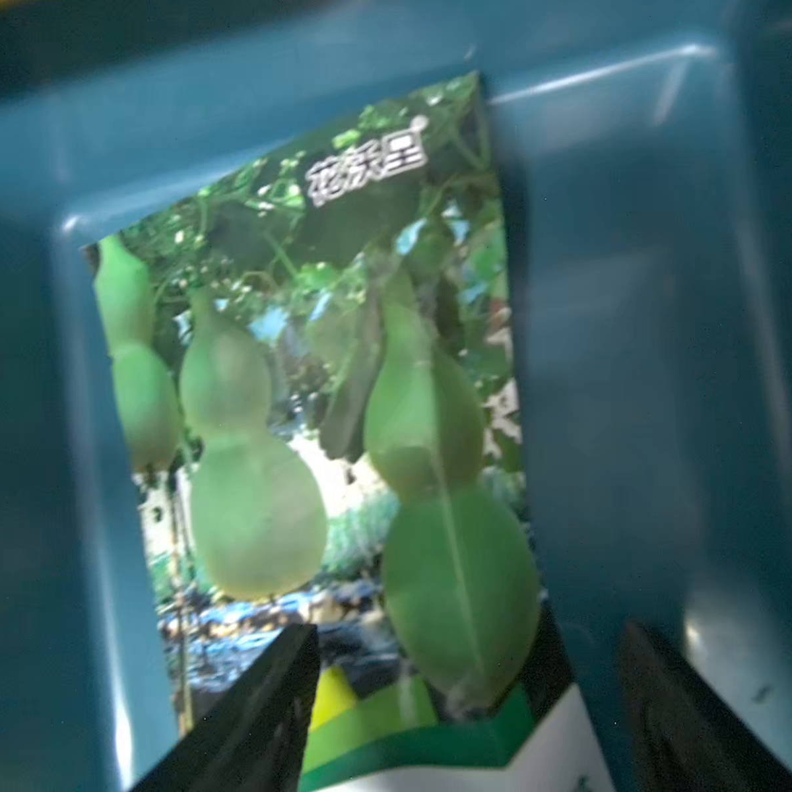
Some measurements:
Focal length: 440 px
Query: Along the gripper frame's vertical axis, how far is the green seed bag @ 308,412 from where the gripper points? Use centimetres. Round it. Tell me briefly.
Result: It's 4 centimetres up.
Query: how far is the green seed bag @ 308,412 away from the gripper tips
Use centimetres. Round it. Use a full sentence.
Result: From the end effector fingertips to the green seed bag @ 308,412 it is 6 centimetres.
